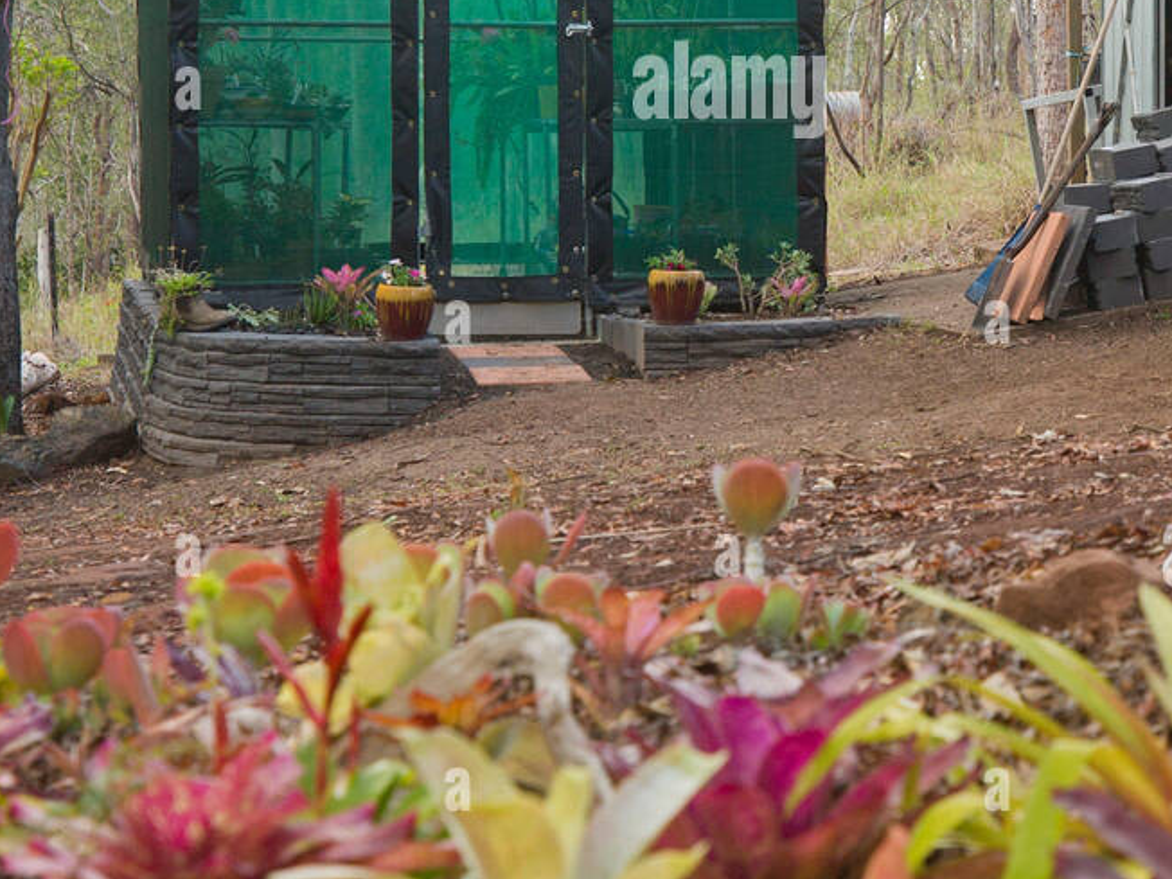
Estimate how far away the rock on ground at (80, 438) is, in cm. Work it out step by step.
Edges: (35, 444), (137, 424)
Physical span ≈ 39.7 cm
Span in pixels = √((137 − 35)² + (444 − 424)²) = 104 px
Focal length ≈ 1960 px
Depth = focal length × physical span / span in pixels = 1960 × 39.7 / 104 = 748.2 cm
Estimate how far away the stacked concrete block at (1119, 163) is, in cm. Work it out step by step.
Edges: (1088, 165), (1159, 158)
Physical span ≈ 31.5 cm
Span in pixels = √((1159 − 1088)² + (165 − 158)²) = 71 px
Depth = focal length × physical span / span in pixels = 1960 × 31.5 / 71 = 869.6 cm
